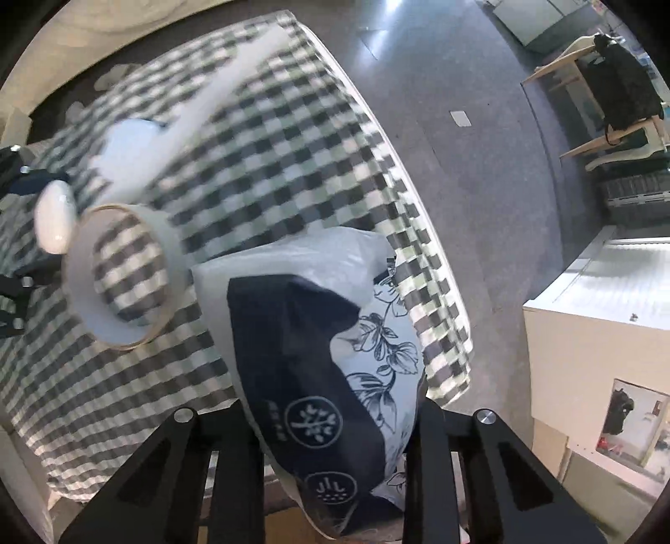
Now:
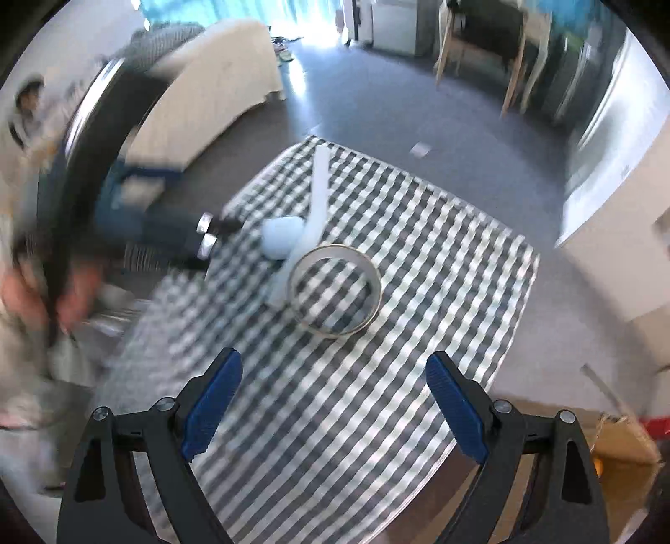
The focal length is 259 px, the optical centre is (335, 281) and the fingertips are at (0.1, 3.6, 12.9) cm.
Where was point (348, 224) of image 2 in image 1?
[213, 165]
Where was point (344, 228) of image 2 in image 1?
[203, 170]
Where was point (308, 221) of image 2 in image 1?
[163, 133]
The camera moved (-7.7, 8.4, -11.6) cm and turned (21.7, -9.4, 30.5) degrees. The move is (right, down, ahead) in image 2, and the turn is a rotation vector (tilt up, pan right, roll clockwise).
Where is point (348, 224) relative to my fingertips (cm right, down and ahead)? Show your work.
Match in image 1: (213, 165)
Lens distortion: large, but it mostly cancels out here
With the camera's turn undone = (213, 165) rotated by (-21.7, 9.4, -30.5) degrees = (252, 327)
Parallax in y = 327 - 224 = 103 px
Pixels from centre = 327 - 281 = 46 px
Depth = (focal length · move down - pixels from centre · move ahead) / parallax = (259 · 8.4 - 46 · (-11.6)) / 103 = (2175.6 - (-533.6)) / 103 = 2709.2 / 103 = 26.3 cm
Right of the camera = (x - centre x) · depth / focal length = (348 - 335) · 26.3 / 259 = 1.3 cm
Down from the camera = (y - centre y) · depth / focal length = (224 - 281) · 26.3 / 259 = -5.8 cm
From the fingertips = (right, down, depth) - fingertips = (1.3, -5.8, 26.3) - (0.1, 3.6, 12.9) = (1.2, -9.4, 13.4) cm
If I closed now, would that point be between the fingertips? no
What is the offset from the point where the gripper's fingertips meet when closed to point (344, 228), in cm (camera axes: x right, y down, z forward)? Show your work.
Match in image 1: (203, 170)
Lens distortion: large, but it mostly cancels out here
With the camera's turn undone = (203, 170) rotated by (-21.7, 9.4, -30.5) degrees = (246, 336)
Parallax in y = 336 - 228 = 108 px
Pixels from centre = 336 - 281 = 55 px
Depth = (focal length · move down - pixels from centre · move ahead) / parallax = (259 · 8.4 - 55 · (-11.6)) / 108 = (2175.6 - (-638)) / 108 = 2813.6 / 108 = 26.1 cm
Right of the camera = (x - centre x) · depth / focal length = (344 - 335) · 26.1 / 259 = 0.9 cm
Down from the camera = (y - centre y) · depth / focal length = (228 - 281) · 26.1 / 259 = -5.3 cm
From the fingertips = (right, down, depth) - fingertips = (0.9, -5.3, 26.1) - (0.1, 3.6, 12.9) = (0.8, -8.9, 13.2) cm
If I closed now, would that point be between the fingertips? no
